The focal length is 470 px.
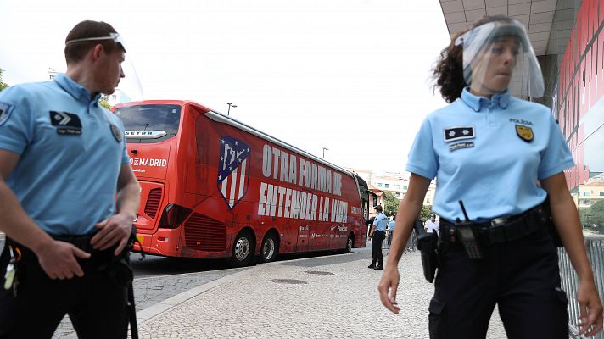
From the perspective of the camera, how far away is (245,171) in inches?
416

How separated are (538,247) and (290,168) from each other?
36.1ft

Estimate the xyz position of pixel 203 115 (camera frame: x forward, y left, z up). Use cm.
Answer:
(934, 195, 106)

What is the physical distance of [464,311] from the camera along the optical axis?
1.73 meters

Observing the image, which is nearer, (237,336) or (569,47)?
(237,336)

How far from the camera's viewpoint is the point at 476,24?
206 cm

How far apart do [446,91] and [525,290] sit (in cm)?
101

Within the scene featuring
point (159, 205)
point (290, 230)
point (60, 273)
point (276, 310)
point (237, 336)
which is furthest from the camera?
point (290, 230)

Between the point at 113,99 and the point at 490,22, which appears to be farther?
the point at 113,99

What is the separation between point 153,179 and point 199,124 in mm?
1392

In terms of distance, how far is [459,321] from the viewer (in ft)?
5.71

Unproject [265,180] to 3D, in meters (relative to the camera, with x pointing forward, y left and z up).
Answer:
(11.38, 0.89, -0.28)

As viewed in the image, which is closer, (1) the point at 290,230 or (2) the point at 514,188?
(2) the point at 514,188

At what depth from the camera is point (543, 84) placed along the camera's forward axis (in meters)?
2.19

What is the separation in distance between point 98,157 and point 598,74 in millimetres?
6753

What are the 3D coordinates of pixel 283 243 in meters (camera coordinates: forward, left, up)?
(12.49, 0.48, -1.96)

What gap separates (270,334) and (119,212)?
2719 millimetres

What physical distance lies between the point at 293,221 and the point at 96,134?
439 inches

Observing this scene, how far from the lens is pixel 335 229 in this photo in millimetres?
16281

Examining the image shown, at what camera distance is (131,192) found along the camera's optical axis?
2137 mm

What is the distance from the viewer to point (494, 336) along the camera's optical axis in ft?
14.8

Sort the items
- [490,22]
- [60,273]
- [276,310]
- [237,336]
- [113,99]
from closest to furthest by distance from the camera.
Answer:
[60,273] < [490,22] < [113,99] < [237,336] < [276,310]

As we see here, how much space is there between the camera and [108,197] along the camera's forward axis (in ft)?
6.15
